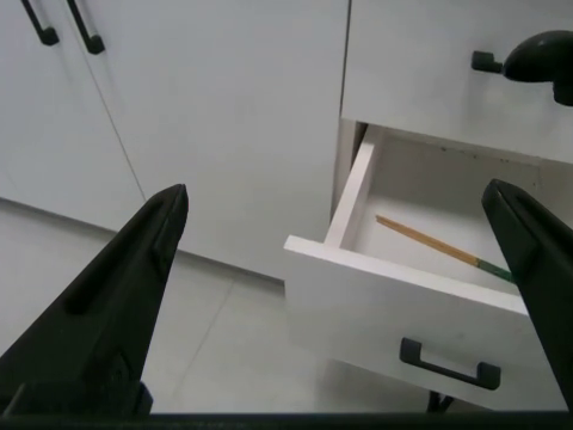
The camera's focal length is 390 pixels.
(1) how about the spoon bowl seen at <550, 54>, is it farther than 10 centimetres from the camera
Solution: Yes.
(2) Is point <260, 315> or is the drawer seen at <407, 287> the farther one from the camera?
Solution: Point <260, 315>.
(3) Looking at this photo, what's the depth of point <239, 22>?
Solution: Around 46.9 centimetres.
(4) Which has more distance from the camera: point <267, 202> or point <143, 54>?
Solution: Point <267, 202>.
